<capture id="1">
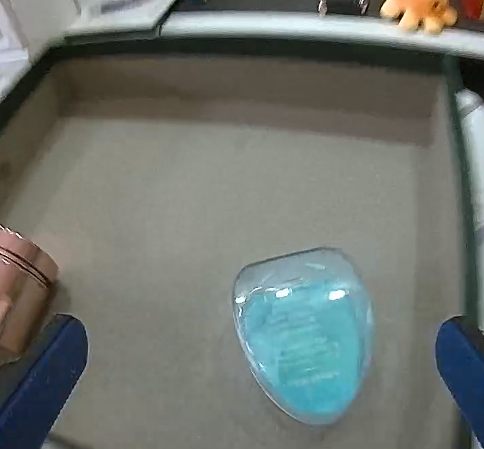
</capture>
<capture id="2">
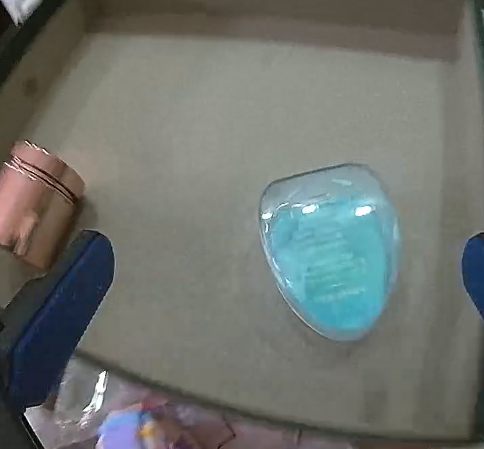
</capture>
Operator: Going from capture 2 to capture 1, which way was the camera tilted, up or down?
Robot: up
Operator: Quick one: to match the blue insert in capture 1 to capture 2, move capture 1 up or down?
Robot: up
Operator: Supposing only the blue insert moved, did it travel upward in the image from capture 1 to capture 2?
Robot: yes
